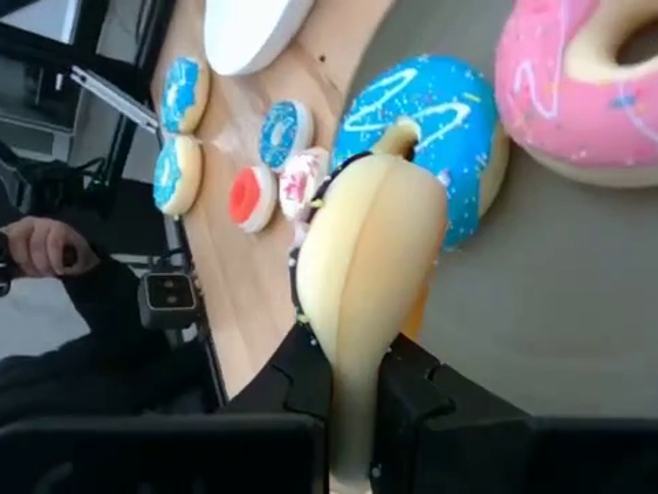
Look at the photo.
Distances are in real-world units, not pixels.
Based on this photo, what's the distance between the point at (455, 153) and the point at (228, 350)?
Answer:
25.6 centimetres.
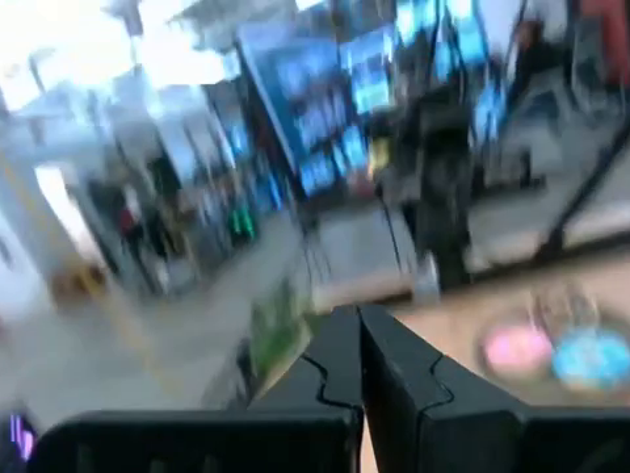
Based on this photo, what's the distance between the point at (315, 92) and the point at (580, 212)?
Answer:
82.9 centimetres.
